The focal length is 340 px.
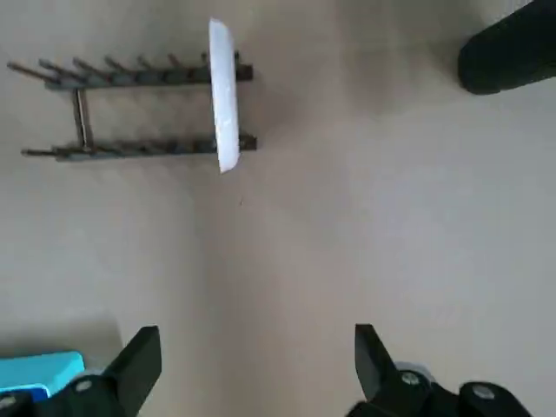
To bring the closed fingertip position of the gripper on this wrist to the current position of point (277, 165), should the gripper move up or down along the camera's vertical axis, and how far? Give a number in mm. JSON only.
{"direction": "up", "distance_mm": 126}

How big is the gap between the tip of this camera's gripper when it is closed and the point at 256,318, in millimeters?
446

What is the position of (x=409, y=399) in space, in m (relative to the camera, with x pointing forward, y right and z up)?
(0.087, 0.034, -0.049)

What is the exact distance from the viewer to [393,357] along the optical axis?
23.57 inches

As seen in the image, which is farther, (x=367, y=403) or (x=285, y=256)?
(x=285, y=256)

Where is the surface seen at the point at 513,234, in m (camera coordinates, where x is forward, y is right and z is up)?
(0.570, 0.401, -0.041)

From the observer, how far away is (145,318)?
1.886 feet

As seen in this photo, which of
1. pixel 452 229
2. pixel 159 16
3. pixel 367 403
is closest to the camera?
pixel 367 403

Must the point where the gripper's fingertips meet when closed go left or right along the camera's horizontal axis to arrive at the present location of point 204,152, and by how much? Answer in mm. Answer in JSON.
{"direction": "left", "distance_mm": 108}

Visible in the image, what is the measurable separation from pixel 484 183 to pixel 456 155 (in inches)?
2.73

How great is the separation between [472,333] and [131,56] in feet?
2.41

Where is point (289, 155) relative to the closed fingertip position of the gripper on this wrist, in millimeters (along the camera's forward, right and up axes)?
(384, 25, 141)

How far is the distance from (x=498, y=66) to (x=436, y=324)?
0.42 metres

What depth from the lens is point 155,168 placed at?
0.54 meters

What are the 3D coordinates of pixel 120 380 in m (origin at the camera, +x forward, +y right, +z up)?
(0.106, -0.051, -0.054)

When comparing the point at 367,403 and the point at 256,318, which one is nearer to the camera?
the point at 367,403

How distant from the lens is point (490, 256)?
57.5 centimetres

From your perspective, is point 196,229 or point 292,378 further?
point 292,378

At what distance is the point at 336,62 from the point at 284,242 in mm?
297

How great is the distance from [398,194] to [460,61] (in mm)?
225

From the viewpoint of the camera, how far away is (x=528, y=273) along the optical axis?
581mm

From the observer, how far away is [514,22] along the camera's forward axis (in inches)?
16.22

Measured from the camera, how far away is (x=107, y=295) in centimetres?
56.7

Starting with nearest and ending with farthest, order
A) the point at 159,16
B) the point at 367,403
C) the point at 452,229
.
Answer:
the point at 367,403, the point at 159,16, the point at 452,229

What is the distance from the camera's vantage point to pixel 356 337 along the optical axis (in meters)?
0.13

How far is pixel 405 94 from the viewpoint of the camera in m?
0.53

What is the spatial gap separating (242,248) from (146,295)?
0.18 metres
